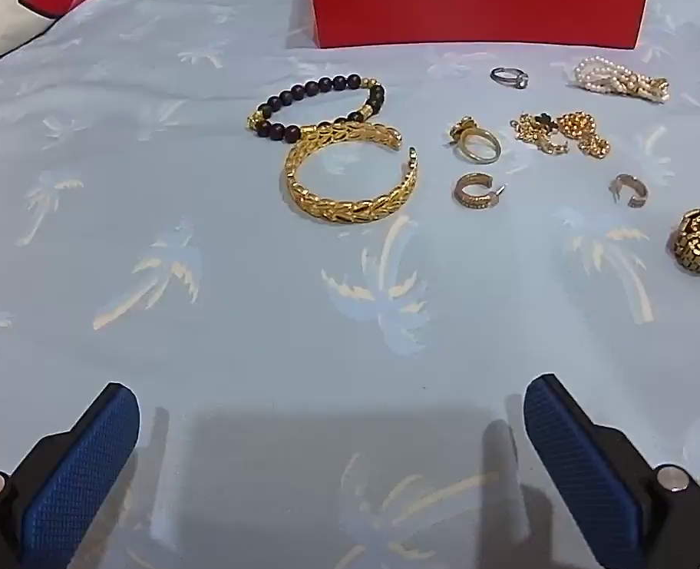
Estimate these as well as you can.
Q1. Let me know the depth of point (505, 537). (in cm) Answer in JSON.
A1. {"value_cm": 10.6}

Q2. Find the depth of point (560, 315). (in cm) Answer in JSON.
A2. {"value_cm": 14.7}

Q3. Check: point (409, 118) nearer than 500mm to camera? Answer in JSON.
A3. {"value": true}

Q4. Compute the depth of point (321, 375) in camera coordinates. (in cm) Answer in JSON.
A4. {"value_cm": 14.2}

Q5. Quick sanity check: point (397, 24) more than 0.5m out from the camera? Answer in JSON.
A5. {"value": false}

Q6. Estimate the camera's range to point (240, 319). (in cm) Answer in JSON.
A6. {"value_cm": 15.6}

